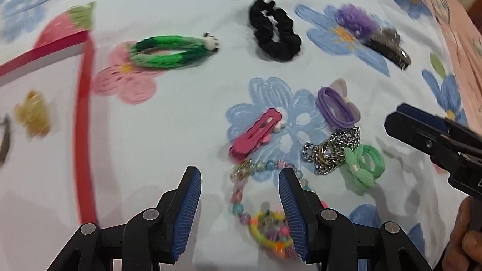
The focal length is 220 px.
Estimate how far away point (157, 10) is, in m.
0.231
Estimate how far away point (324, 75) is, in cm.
23.7
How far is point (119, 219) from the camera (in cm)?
13.0
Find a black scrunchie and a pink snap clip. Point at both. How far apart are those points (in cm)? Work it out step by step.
Black scrunchie: pixel (272, 30), depth ≈ 23.1 cm
Pink snap clip: pixel (255, 134), depth ≈ 18.1 cm
Difference across the image ≈ 11.3 cm
Depth difference = 23.1 - 18.1 = 5.0 cm
Total distance = √(difference across the image² + depth difference²) = √(11.3² + 5.0²) = 12.4 cm
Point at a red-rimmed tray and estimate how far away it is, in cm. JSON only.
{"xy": [85, 95], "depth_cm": 15.9}
